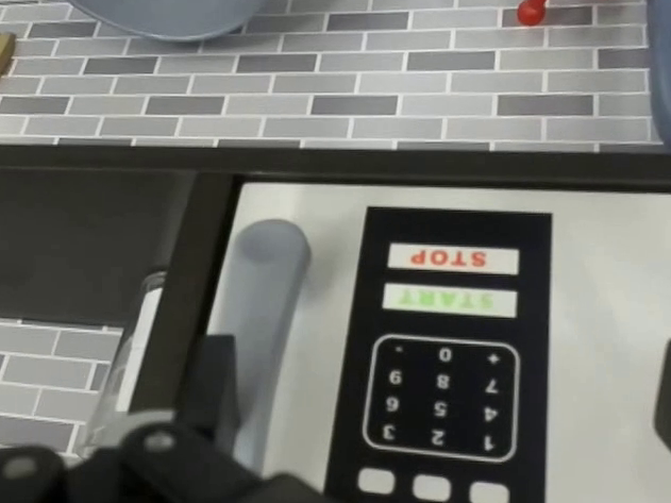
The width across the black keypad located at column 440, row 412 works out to 3.5 cm.
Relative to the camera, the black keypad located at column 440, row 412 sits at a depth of 18.1 cm.
